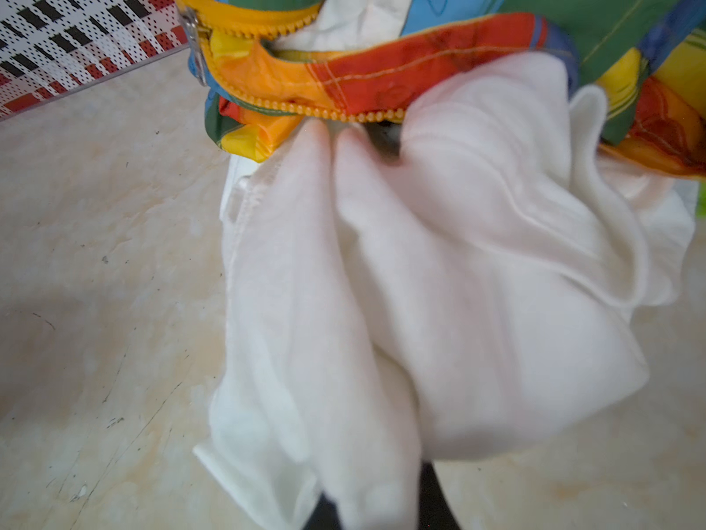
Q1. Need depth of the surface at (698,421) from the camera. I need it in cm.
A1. about 12.8cm

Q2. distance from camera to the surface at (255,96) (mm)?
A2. about 130mm

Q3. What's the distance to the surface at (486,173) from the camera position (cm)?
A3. about 7.7cm

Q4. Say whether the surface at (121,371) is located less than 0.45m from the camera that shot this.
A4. yes

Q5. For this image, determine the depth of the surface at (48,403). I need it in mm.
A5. about 289mm

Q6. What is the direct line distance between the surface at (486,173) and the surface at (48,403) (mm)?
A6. about 390mm

